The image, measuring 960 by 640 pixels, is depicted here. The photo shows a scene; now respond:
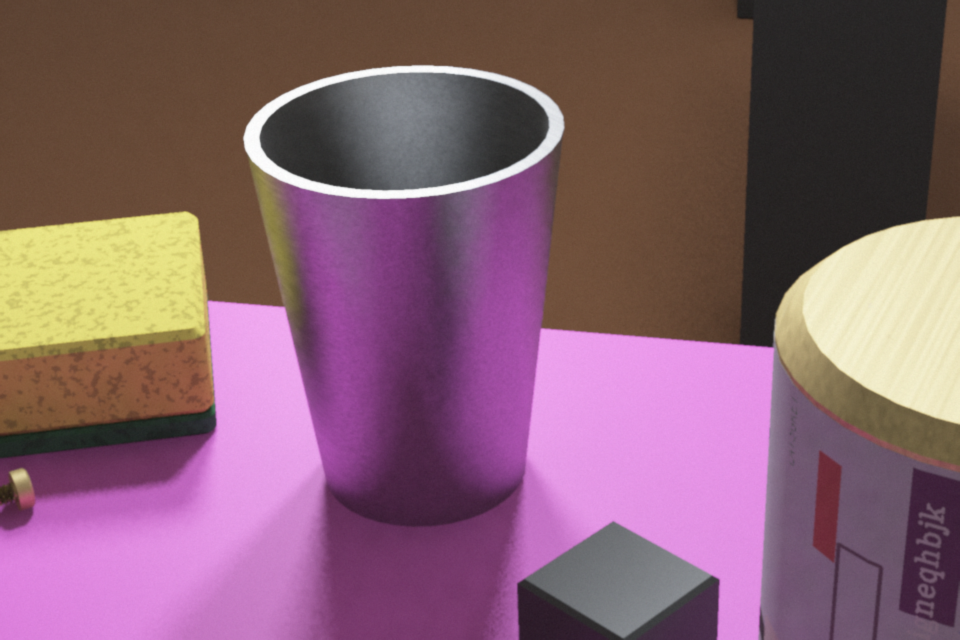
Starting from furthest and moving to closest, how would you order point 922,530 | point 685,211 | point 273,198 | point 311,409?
point 685,211 > point 311,409 > point 273,198 > point 922,530

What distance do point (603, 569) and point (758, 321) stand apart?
121.5 centimetres

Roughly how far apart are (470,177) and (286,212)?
63 mm

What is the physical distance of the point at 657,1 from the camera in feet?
8.24

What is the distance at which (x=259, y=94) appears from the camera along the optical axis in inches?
89.51

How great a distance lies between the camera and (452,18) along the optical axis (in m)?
2.48

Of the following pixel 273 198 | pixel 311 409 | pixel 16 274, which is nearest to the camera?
pixel 273 198

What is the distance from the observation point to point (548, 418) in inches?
17.74

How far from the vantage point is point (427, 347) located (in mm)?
383

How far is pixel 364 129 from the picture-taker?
0.42 meters

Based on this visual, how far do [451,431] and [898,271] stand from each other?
13.9 centimetres

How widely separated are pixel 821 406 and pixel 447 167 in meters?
0.18

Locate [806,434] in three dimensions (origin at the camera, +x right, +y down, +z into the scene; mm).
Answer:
(48, 17, 264)

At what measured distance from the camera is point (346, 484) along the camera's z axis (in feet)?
1.36

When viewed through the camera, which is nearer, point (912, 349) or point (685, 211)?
point (912, 349)

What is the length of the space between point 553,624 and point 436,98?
0.437 feet

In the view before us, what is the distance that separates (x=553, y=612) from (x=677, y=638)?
24 millimetres

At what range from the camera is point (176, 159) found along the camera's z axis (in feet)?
6.93

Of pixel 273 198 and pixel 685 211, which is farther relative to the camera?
pixel 685 211

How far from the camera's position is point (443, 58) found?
2.36 m

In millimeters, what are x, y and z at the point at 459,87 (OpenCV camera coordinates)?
(-5, -54, 416)

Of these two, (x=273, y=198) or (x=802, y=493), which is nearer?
(x=802, y=493)

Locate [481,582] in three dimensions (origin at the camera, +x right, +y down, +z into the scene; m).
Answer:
(0.000, 0.058, 0.395)
